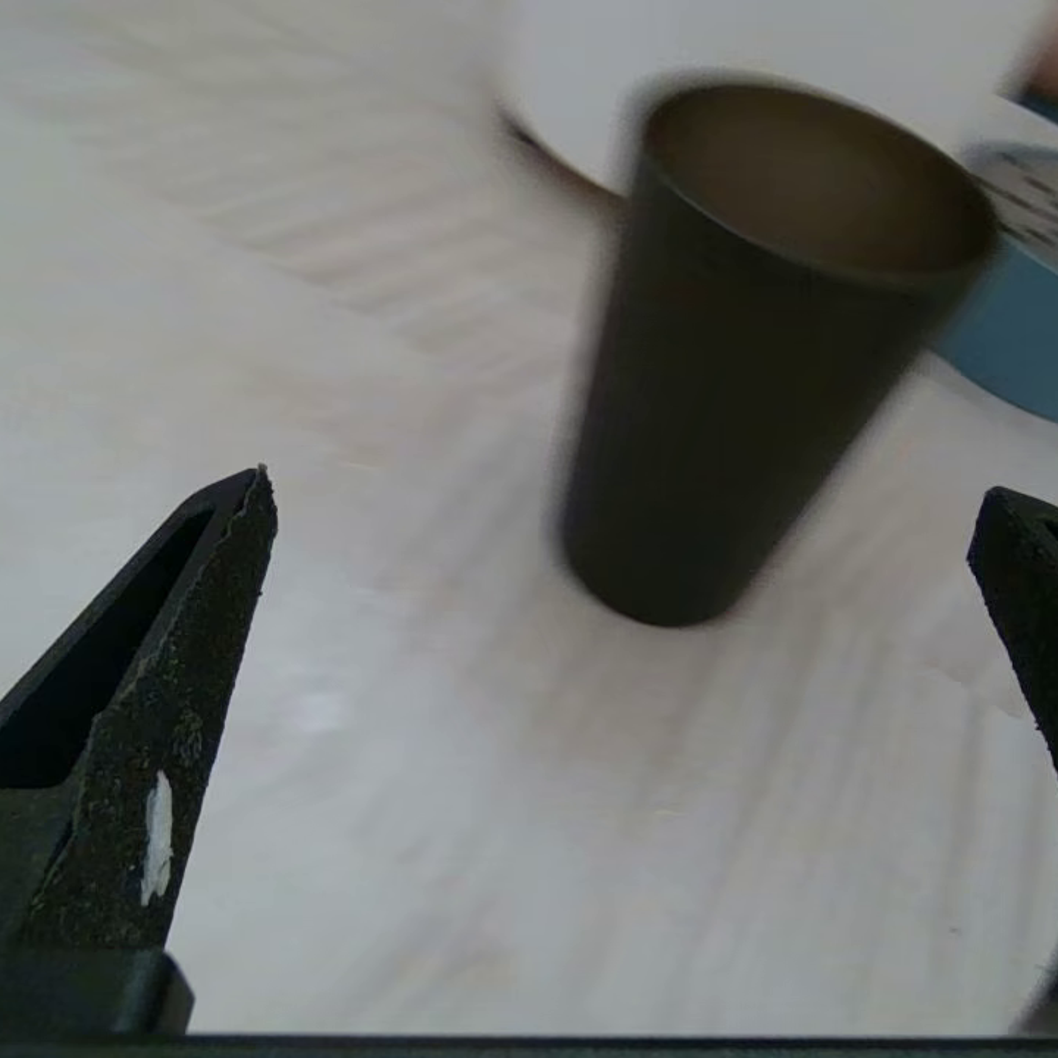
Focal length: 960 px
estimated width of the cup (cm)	6.5
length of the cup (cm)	12.9
